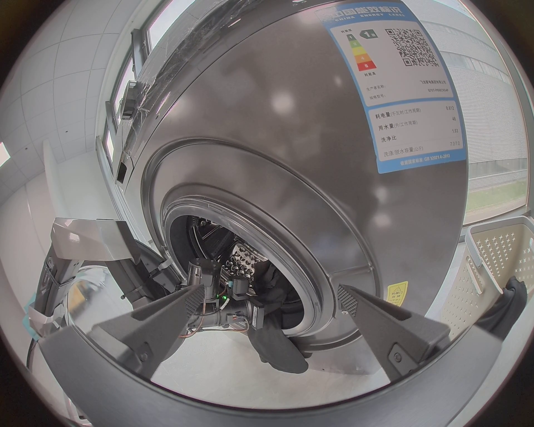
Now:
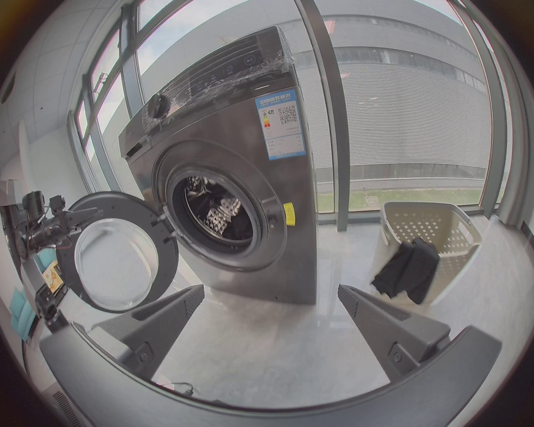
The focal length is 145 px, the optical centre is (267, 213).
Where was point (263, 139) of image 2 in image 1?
[358, 107]
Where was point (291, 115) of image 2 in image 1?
moved
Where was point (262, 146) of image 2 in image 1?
[355, 128]
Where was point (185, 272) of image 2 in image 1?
hidden
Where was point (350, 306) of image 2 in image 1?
on the gripper
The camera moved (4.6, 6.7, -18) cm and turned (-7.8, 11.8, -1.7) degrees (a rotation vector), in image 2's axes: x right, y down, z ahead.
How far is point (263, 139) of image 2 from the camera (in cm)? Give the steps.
Same point in image 1: (358, 107)
Lens distortion: too large to triangulate
Depth ≈ 24.0 cm
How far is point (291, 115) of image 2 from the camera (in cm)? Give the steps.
Same point in image 1: it moved, so can't triangulate
Depth ≈ 20.6 cm
